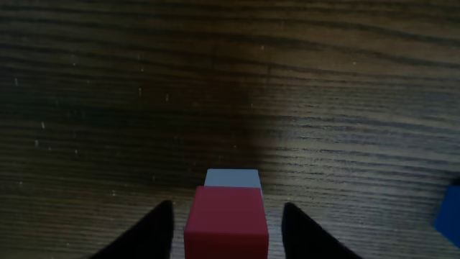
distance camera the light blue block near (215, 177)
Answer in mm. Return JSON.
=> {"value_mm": 111}
